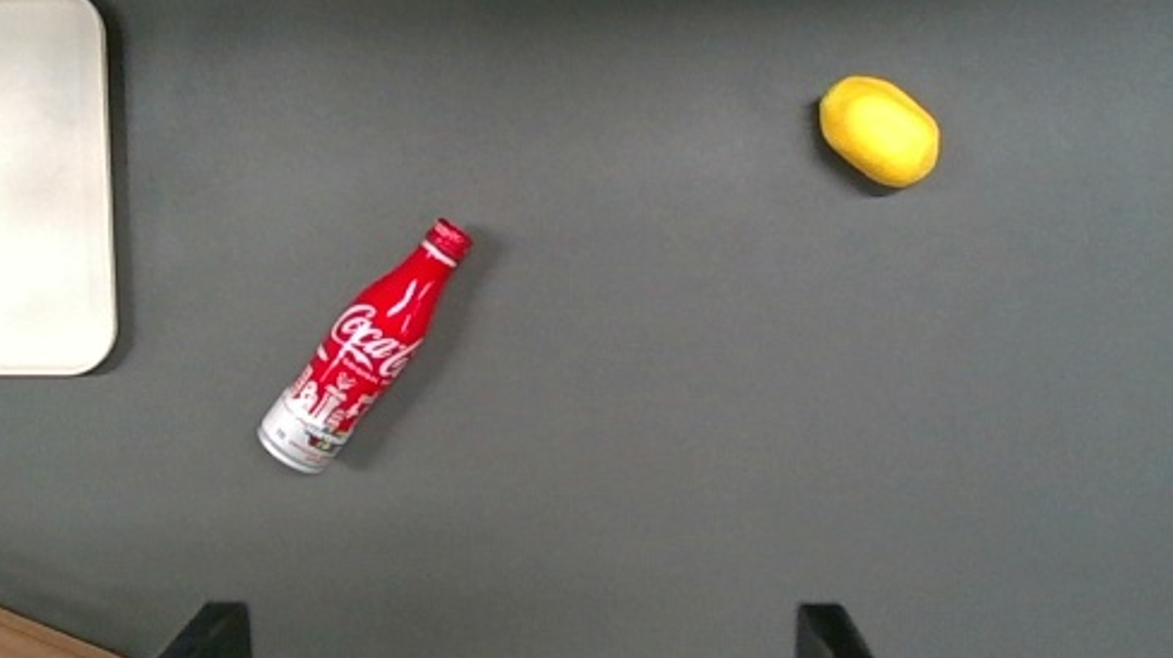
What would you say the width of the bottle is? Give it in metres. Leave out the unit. 0.052
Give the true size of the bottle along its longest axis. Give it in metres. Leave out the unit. 0.194
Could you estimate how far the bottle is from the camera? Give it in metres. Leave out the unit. 0.590
